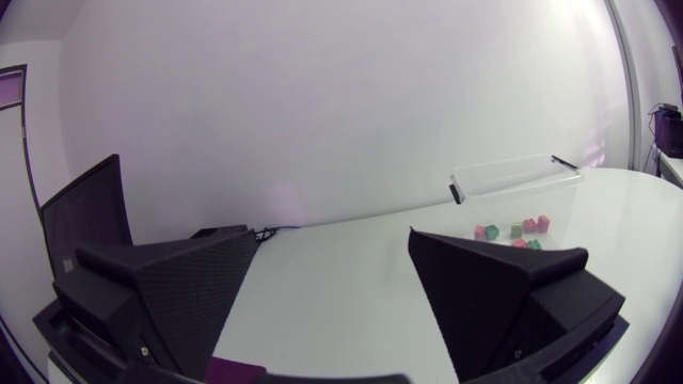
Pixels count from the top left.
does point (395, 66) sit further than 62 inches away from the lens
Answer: No
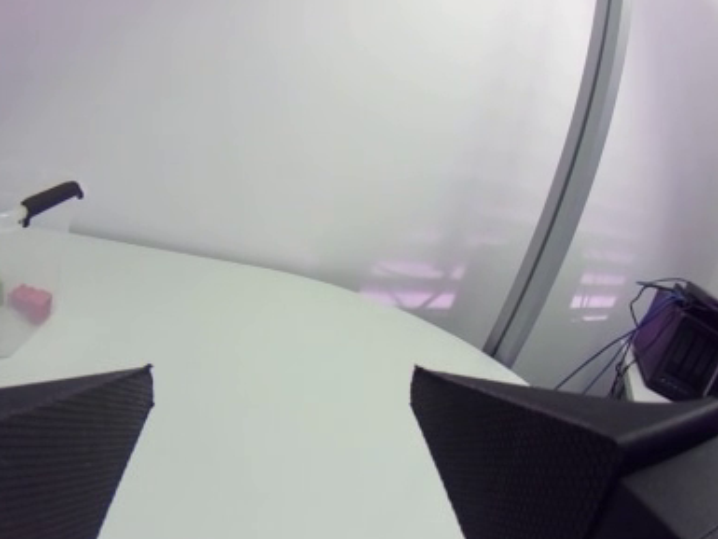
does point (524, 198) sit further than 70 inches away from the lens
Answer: No
